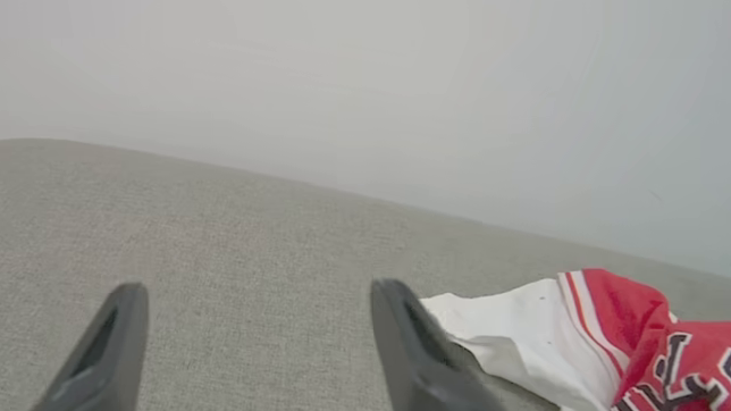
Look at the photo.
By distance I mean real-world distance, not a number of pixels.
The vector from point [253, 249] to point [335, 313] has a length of 8.5 cm.
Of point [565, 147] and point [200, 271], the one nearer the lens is point [200, 271].
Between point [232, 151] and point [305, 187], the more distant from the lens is point [232, 151].
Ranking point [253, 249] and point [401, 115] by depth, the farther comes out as point [401, 115].
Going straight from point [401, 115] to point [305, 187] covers 20.4 cm.
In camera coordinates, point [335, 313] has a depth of 34.6 cm.
